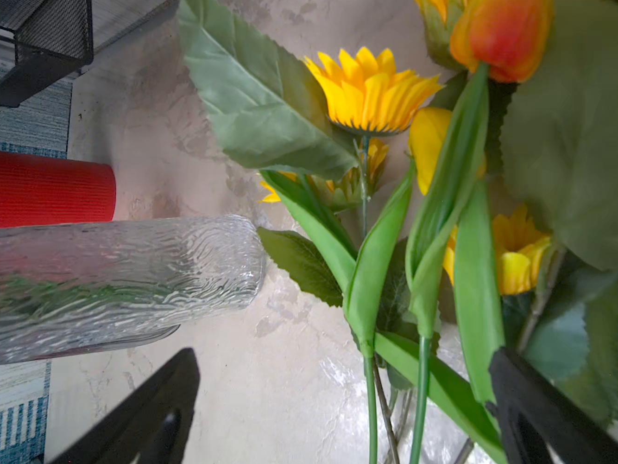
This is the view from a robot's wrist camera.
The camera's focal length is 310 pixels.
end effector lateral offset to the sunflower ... Right: 1.1 centimetres
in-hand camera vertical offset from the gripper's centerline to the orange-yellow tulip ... Up: 9.2 centimetres
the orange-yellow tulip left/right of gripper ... Right
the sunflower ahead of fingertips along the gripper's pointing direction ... 8.5 centimetres
